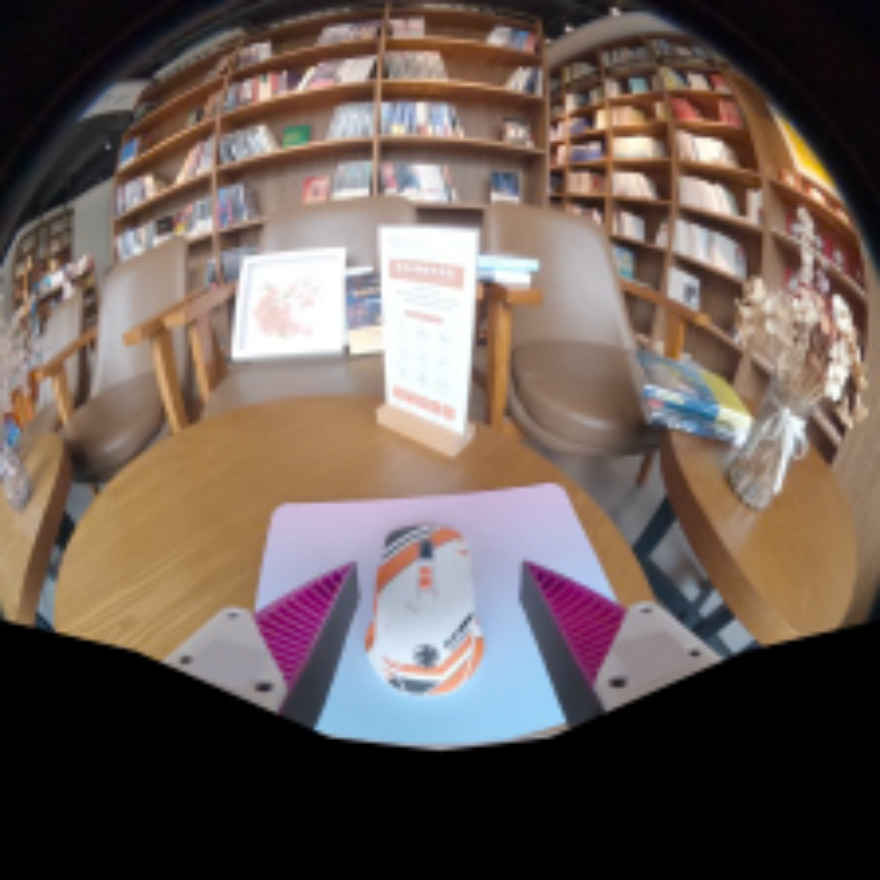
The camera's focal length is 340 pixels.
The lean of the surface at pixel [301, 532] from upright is 89 degrees.
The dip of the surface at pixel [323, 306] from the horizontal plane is 58 degrees.
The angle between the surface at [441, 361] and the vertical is 1 degree.
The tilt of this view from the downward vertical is 52 degrees.
